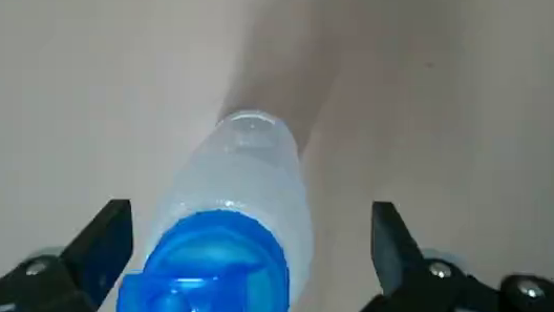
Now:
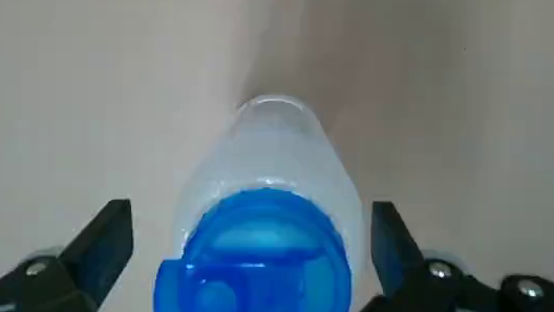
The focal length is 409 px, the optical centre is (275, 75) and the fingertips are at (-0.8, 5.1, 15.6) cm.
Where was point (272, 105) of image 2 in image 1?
[244, 123]
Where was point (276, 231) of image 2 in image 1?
[225, 248]
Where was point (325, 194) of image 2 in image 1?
[273, 214]
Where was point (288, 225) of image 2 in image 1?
[235, 242]
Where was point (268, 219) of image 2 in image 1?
[218, 237]
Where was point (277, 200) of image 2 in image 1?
[227, 220]
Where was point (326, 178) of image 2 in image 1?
[277, 198]
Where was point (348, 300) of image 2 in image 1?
[286, 308]
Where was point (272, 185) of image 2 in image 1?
[224, 207]
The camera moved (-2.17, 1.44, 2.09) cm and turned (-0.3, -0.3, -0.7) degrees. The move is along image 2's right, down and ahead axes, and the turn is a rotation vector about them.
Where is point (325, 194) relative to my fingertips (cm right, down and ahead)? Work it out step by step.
Match in image 1: (273, 214)
Lens distortion: small
With the camera's turn undone = (273, 214) rotated by (0.3, 0.3, 0.7) degrees = (273, 212)
Shift in x = 273 - 325 = -52 px
Pixels from centre = 273 - 275 = -2 px
Depth = (focal length × move right - pixels from centre × move ahead) / shift = (409 × (-2.17) - (-2) × 2.09) / (-52) = (-887.53 - (-4.18)) / (-52) = -883.35 / (-52) = 17.0 cm
Right of the camera = (x - centre x) × depth / focal length = (325 - 275) × 17.0 / 409 = 2.1 cm
Down from the camera = (y - centre y) × depth / focal length = (194 - 75) × 17.0 / 409 = 4.9 cm
From the fingertips = (right, down, depth) - fingertips = (2.1, 4.9, 17.0) - (-0.8, 5.1, 15.6) = (2.9, -0.2, 1.4) cm
Between the fingers? maybe
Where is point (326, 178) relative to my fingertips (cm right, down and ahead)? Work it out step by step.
Match in image 1: (277, 198)
Lens distortion: small
With the camera's turn undone = (277, 198) rotated by (0.3, 0.3, 0.7) degrees = (278, 196)
Shift in x = 278 - 326 = -48 px
Pixels from centre = 278 - 275 = 3 px
Depth = (focal length × move right - pixels from centre × move ahead) / shift = (409 × (-2.17) - 3 × 2.09) / (-48) = (-887.53 - 6.27) / (-48) = -893.8 / (-48) = 18.6 cm
Right of the camera = (x - centre x) × depth / focal length = (326 - 275) × 18.6 / 409 = 2.3 cm
Down from the camera = (y - centre y) × depth / focal length = (178 - 75) × 18.6 / 409 = 4.7 cm
From the fingertips = (right, down, depth) - fingertips = (2.3, 4.7, 18.6) - (-0.8, 5.1, 15.6) = (3.1, -0.4, 3.0) cm
Between the fingers? no
